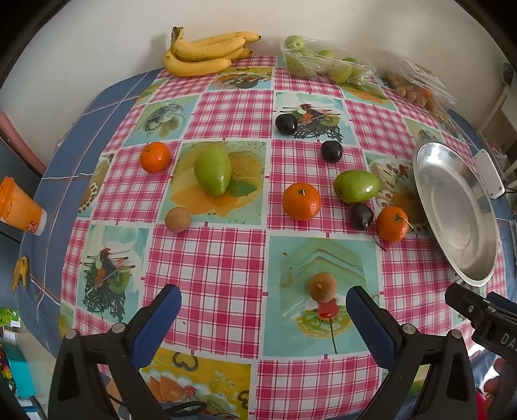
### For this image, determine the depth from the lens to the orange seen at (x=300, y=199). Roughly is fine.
18 centimetres.

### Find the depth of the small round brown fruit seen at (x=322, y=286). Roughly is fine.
15 centimetres.

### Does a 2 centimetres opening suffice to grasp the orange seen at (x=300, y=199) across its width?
No.

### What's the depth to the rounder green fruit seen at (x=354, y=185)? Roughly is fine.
18 centimetres.

